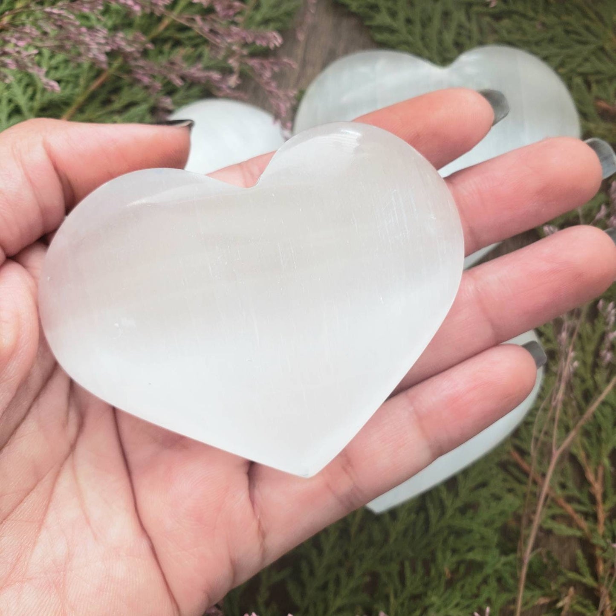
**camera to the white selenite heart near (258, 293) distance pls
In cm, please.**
18.2

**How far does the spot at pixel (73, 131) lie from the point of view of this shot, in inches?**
7.8

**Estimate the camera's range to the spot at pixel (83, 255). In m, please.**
0.183

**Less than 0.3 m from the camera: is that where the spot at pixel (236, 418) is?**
Yes.

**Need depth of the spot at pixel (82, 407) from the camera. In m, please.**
0.204

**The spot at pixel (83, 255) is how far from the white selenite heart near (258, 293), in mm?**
33

